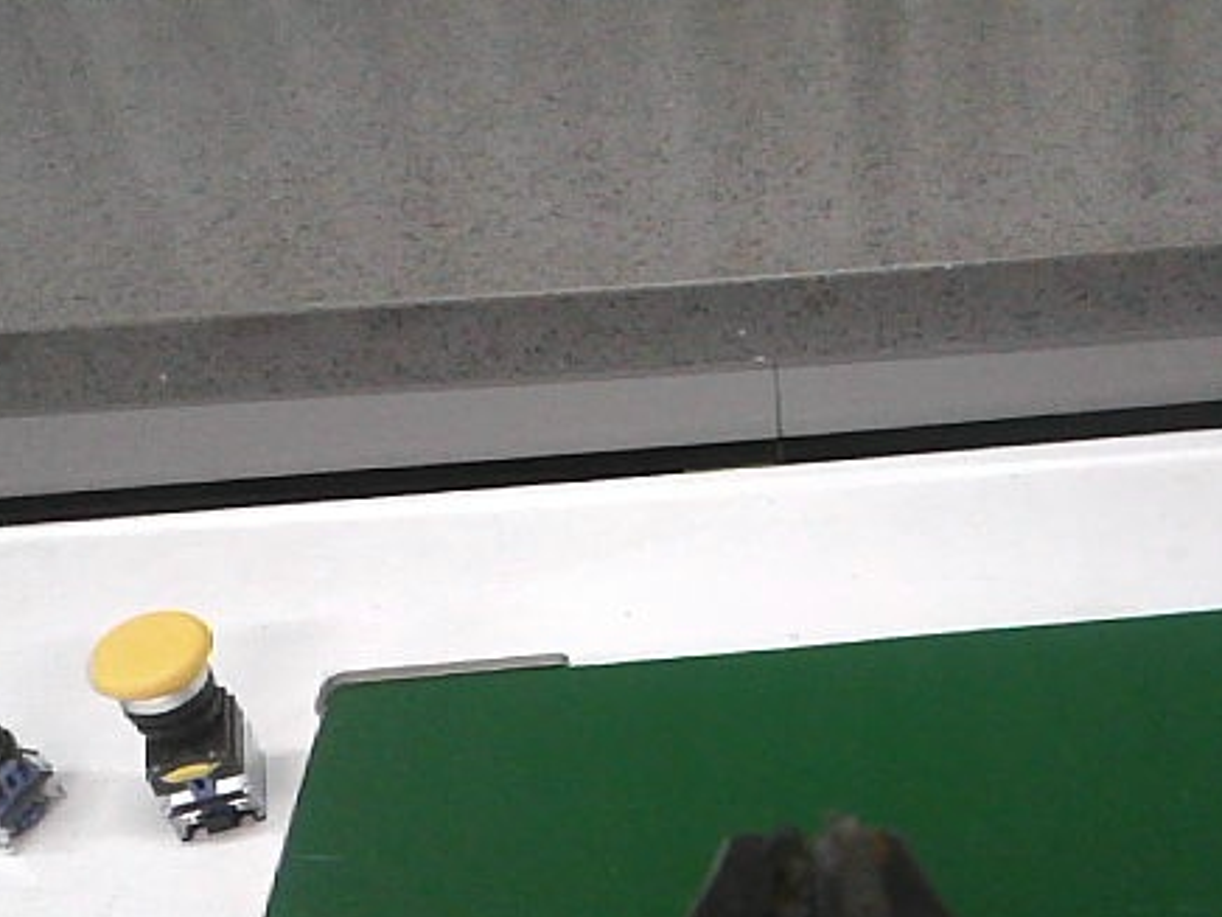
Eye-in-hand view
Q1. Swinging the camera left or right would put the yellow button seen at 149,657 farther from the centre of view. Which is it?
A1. right

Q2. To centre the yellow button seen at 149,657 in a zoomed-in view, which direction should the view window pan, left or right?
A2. left

